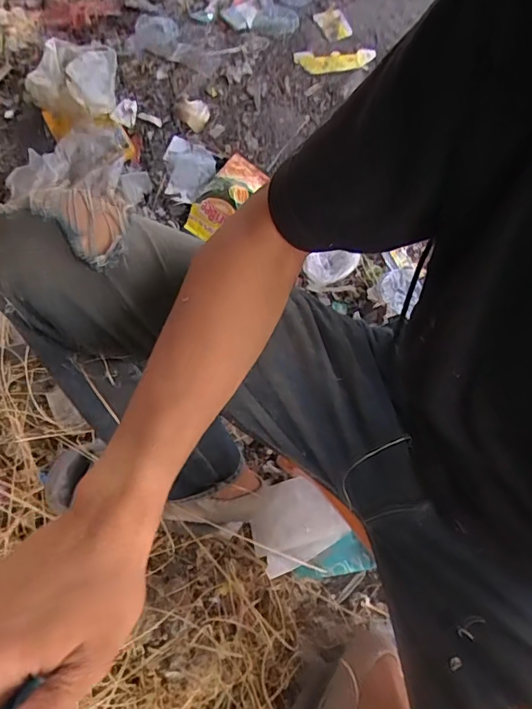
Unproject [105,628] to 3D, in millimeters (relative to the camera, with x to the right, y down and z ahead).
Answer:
(-86, 147, 269)

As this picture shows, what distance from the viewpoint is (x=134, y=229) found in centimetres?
41.0

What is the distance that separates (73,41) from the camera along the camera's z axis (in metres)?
1.042

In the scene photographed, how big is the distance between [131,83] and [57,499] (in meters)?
0.808

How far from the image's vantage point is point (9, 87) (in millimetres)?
1014

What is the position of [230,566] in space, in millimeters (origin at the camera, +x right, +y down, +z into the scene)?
(-53, 317, 746)

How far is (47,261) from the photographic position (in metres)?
0.388

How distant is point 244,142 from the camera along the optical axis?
0.977 m

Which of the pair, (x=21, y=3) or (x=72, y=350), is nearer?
(x=72, y=350)

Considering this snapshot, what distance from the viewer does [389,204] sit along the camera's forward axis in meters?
0.317

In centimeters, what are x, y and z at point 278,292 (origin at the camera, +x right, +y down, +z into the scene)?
(1.0, -4.9, 40.0)

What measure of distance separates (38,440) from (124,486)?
56.9 cm

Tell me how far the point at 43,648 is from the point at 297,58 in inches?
42.81

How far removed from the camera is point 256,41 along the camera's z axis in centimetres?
104.1

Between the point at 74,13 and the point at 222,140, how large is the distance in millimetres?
439

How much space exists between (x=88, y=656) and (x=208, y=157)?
35.38 inches

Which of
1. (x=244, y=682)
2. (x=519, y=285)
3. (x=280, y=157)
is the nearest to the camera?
(x=519, y=285)

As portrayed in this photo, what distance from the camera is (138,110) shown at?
1005mm

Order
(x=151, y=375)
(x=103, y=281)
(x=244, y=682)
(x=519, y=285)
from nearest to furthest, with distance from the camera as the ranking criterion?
1. (x=519, y=285)
2. (x=151, y=375)
3. (x=103, y=281)
4. (x=244, y=682)

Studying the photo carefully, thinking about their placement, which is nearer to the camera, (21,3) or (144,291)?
(144,291)

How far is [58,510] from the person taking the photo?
2.384 feet

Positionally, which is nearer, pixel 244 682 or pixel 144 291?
pixel 144 291

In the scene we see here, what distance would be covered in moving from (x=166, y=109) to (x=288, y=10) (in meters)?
0.351
